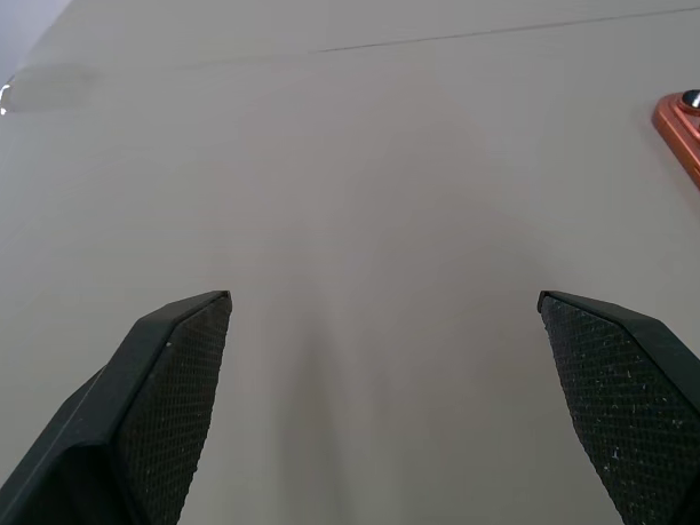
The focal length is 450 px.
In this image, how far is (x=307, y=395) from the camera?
14.4 cm

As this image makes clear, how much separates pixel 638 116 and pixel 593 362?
199 mm

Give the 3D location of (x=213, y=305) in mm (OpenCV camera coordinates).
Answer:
(-28, 9, 91)

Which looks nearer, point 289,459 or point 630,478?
point 630,478

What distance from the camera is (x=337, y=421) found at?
0.138 meters

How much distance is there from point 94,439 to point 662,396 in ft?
0.249

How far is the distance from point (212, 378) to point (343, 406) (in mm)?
62

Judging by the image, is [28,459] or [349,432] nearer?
[28,459]

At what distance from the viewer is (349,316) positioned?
160 millimetres

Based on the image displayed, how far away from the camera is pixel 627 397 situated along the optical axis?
7.1cm

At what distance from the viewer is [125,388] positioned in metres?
0.060

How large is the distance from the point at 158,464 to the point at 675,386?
73mm

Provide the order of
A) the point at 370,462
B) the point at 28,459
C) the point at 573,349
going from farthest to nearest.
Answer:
the point at 370,462 > the point at 573,349 > the point at 28,459

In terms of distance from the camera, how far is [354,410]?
0.457 ft

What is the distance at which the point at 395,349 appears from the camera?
0.490 ft

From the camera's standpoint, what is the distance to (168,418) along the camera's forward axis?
0.066 meters

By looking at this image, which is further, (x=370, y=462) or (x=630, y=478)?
(x=370, y=462)

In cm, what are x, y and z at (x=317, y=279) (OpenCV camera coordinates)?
(-1.2, 0.7, 17.1)

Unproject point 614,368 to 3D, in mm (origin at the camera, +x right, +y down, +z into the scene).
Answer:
(44, 18, 74)

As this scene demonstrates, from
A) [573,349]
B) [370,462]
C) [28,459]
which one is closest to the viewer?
[28,459]

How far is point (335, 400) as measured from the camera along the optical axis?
0.465 ft
